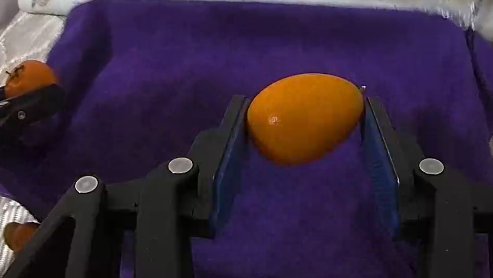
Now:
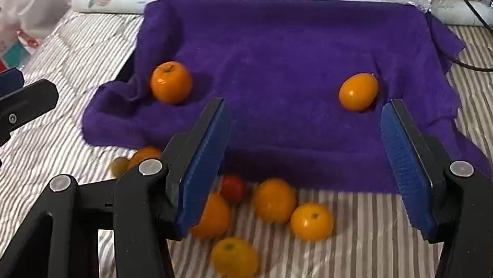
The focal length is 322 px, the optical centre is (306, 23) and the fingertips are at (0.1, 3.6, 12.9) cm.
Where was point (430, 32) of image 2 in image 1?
[472, 62]
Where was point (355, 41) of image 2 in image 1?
[351, 69]
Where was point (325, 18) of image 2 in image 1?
[304, 30]
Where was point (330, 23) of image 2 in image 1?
[312, 39]
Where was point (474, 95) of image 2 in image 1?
out of view
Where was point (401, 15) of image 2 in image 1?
[425, 31]
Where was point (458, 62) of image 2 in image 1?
out of view
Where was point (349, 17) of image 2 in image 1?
[341, 29]
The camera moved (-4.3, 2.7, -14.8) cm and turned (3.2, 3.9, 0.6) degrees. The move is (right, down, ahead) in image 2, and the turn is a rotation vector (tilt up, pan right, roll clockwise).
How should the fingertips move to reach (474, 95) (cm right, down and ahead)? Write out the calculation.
Match in image 1: out of view, so can't triangulate
Depth ≈ 30.3 cm
Right of the camera ≈ 17.8 cm
Down from the camera ≈ 7.6 cm
From the fingertips = (right, down, depth) - fingertips = (17.8, 7.6, 30.3) - (0.1, 3.6, 12.9) = (17.7, 4.0, 17.4) cm
Would closing now pinch that exact spot? no
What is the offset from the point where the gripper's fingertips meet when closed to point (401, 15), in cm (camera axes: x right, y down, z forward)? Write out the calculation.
Match in image 1: (425, 31)
Lens distortion: small
Without the rotation = (425, 31) rotated by (-3.2, -3.9, -0.6) degrees = (401, 48)
Shift in y = 48 - 15 = 33 px
Pixels from centre = 48 - 23 = 25 px
Depth = (focal length × move down - pixels from centre × move ahead) / shift = (322 × 2.7 - 25 × (-14.8)) / 33 = (869.4 - (-370)) / 33 = 1239.4 / 33 = 37.6 cm
Right of the camera ≈ 11.4 cm
Down from the camera ≈ -0.9 cm
From the fingertips = (right, down, depth) - fingertips = (11.4, -0.9, 37.6) - (0.1, 3.6, 12.9) = (11.3, -4.5, 24.7) cm
Would closing now pinch that exact spot? no
